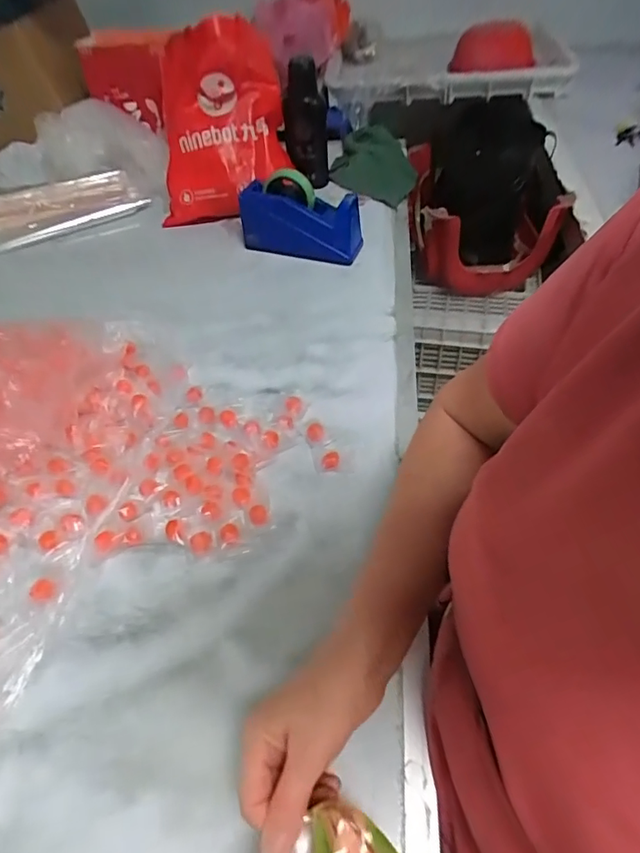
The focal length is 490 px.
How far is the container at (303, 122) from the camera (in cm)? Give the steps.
Opposite edges: (312, 59), (314, 188)
Actual span ≈ 25.0 cm
Span in pixels = √((314 - 312)² + (188 - 59)²) = 129 px
Distance from the camera = focal length × actual span / span in pixels = 490 × 25.0 / 129 = 95.0 cm
